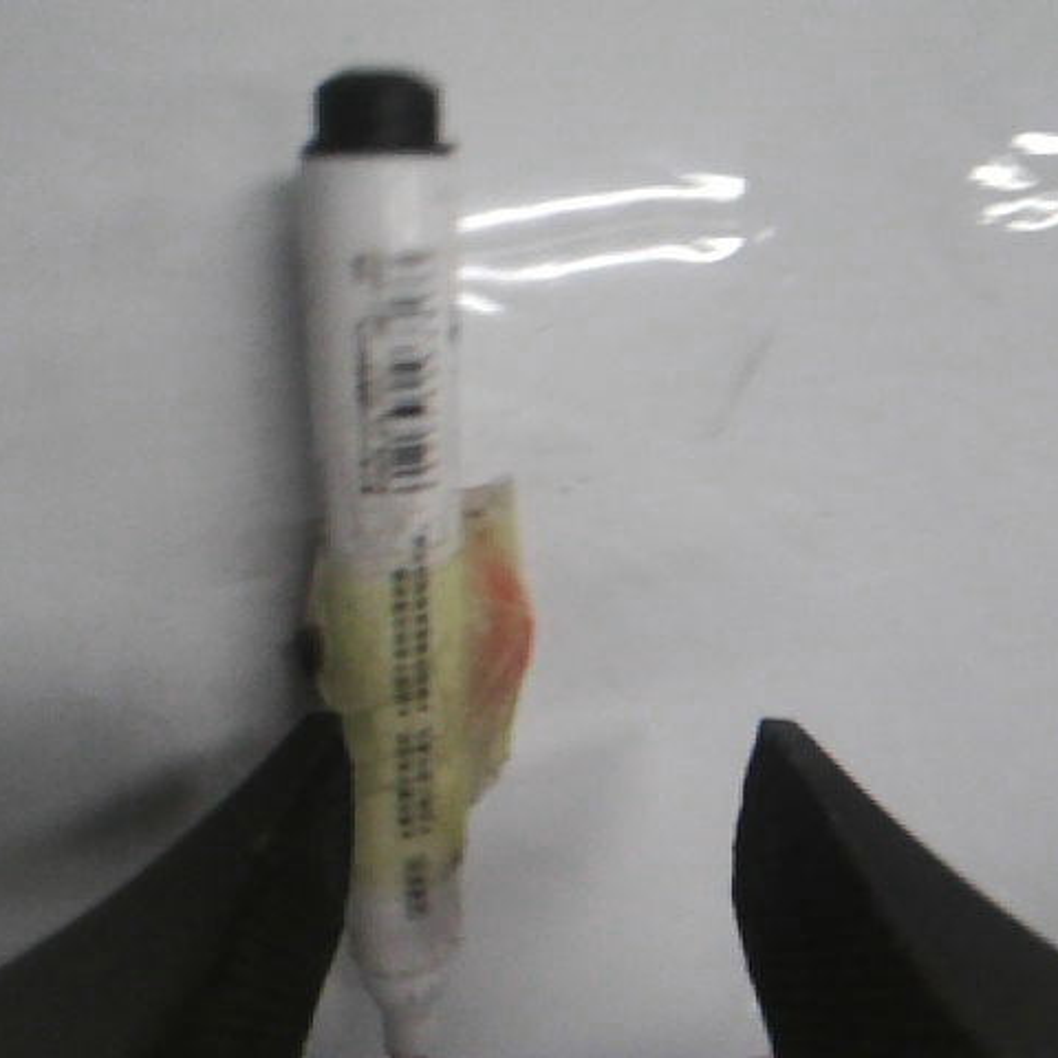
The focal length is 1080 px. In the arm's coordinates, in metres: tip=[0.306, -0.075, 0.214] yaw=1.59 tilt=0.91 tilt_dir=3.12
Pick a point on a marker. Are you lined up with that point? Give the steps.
Marker: at (386, 554)
Going straight down, the gripper lands at: (514, 906)
Gap right in the picture ≈ -0.019 m
Gap up in the picture ≈ 0.019 m
Picture right, in the arm's axes = (cos(yaw), sin(yaw)) = (cos(1.59), sin(1.59)) = (-0.019, 1.000)
Picture up, in the arm's axes = (-sin(yaw), cos(yaw)) = (-1.000, -0.019)
Move = gap right · picture right + gap up · picture up = -0.019 · (-0.019, 1.000) + 0.019 · (-1.000, -0.019) = (-0.019, -0.019) m
Target = tip + move = (0.306, -0.075) + (-0.019, -0.019) = (0.287, -0.094) m
Length of the move = √((-0.019)² + (-0.019)²) = 0.027 m
Lined up (within 0.02 m)? 0.027 ≥ 0.02, so no
